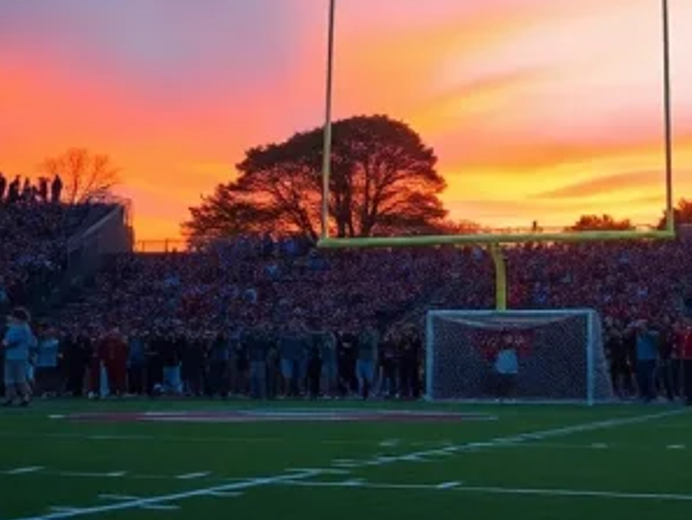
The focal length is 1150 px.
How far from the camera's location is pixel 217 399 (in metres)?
24.4

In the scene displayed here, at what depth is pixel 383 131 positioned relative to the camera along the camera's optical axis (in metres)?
65.0

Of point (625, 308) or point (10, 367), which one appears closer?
point (10, 367)

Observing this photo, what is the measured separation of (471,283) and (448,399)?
11014 mm

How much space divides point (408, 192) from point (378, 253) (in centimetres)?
2592

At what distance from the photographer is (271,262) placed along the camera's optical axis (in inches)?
1540

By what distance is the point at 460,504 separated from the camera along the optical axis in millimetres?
7088

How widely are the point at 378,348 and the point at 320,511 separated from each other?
714 inches

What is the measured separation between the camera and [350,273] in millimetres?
36836

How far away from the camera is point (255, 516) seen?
678 cm

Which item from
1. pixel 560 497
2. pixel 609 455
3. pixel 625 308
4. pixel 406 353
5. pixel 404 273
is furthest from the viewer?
pixel 404 273

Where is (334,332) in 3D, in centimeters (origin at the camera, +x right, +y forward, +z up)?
(-21, 2657, -162)

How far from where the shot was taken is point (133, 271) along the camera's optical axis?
41.2 meters

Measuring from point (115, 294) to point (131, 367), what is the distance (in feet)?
44.1

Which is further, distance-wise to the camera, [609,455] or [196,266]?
[196,266]

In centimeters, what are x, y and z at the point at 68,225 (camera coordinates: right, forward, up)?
(-953, 4263, 127)

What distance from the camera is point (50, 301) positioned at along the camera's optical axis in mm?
38460

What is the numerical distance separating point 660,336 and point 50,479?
53.7 feet

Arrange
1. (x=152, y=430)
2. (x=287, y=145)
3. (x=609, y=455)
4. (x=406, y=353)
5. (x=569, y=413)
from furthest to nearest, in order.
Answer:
1. (x=287, y=145)
2. (x=406, y=353)
3. (x=569, y=413)
4. (x=152, y=430)
5. (x=609, y=455)

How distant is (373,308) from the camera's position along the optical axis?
3417 cm

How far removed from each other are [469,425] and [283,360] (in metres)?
10.4

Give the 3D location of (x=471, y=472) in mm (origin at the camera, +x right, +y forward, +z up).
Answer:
(985, 8991, -1644)

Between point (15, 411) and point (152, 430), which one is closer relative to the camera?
point (152, 430)
